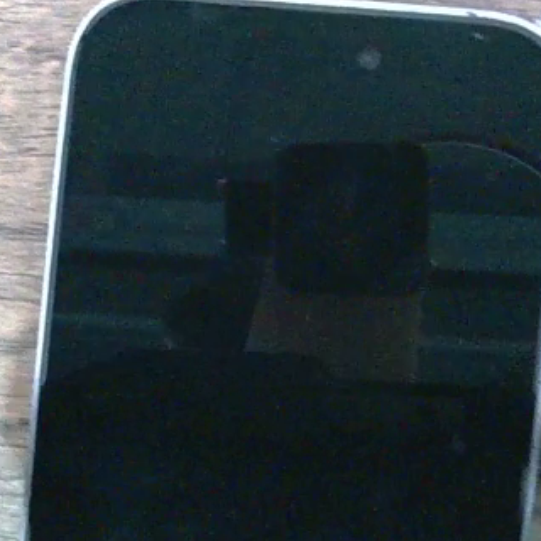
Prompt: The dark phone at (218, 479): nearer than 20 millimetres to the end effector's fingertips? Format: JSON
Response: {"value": true}

